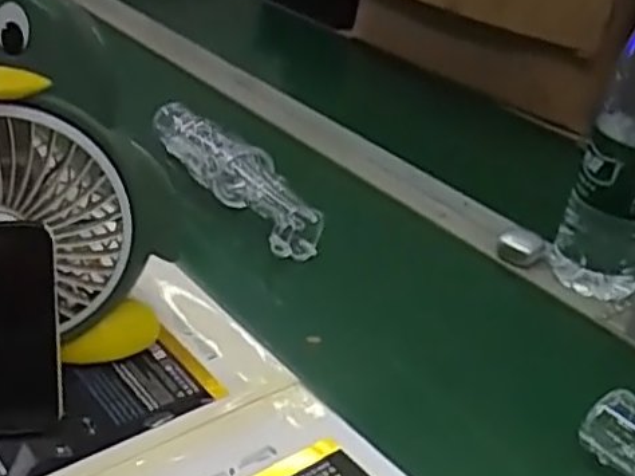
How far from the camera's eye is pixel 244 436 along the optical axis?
0.562 metres

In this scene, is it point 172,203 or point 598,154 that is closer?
point 172,203

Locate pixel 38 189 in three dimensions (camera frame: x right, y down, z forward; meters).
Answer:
(-0.196, -0.034, 0.533)

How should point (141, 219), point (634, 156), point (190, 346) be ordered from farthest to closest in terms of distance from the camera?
1. point (634, 156)
2. point (190, 346)
3. point (141, 219)

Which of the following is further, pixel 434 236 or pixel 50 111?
pixel 434 236

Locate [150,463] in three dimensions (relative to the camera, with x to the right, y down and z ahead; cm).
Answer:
(-11.6, 15.6, 52.9)

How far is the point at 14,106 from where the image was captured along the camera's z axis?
50.2 cm

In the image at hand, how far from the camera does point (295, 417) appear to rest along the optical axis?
23.15 inches

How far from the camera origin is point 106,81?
67.5cm

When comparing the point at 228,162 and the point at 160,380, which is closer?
the point at 160,380

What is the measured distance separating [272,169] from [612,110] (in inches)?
13.63

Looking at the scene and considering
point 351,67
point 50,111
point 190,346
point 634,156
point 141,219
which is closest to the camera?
point 50,111

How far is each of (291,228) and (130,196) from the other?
0.782 ft

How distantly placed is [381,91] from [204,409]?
3.719 ft

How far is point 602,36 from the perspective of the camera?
107.4 cm

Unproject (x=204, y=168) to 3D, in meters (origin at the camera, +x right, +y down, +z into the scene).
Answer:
(-0.121, -0.074, 0.822)

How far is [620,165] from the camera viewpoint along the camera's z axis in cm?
72.0

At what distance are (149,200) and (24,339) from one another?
152 millimetres

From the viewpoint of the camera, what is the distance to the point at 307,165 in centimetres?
93.9

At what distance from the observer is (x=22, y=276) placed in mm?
551

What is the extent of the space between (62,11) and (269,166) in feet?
1.175

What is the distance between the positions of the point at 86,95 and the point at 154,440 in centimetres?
31.6

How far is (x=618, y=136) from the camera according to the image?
0.745 meters
